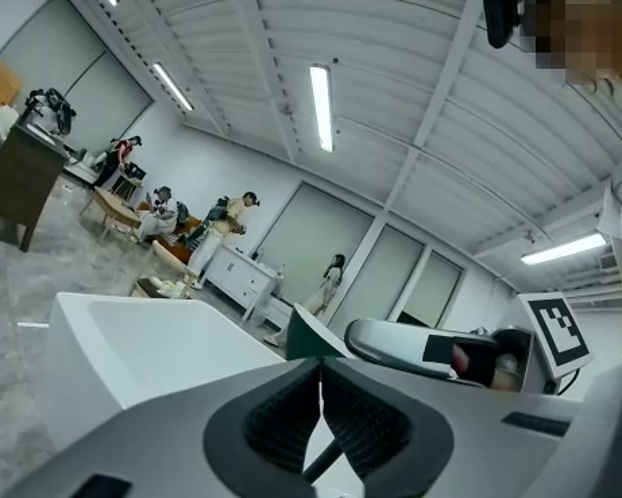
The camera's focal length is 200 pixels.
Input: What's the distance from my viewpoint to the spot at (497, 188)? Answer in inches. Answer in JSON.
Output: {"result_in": 71.2}
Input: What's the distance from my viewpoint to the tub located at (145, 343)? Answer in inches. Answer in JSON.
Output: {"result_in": 21.1}
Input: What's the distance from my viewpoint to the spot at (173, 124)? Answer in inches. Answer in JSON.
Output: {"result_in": 170.3}
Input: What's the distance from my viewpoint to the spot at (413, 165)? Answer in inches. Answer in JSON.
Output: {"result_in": 94.1}
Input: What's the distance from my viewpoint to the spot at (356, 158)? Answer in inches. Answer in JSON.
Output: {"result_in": 117.6}
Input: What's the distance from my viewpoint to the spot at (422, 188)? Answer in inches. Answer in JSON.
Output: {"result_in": 104.7}
